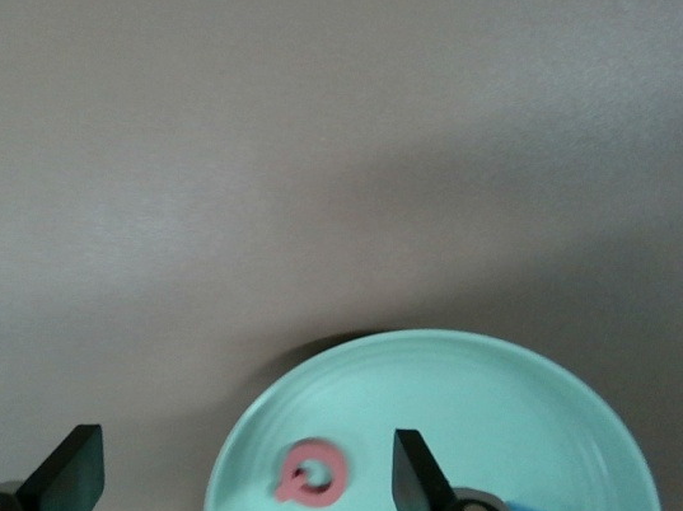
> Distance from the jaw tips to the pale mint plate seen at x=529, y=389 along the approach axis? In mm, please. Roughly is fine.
58
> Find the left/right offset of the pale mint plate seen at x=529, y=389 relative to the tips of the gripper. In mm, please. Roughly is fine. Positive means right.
123
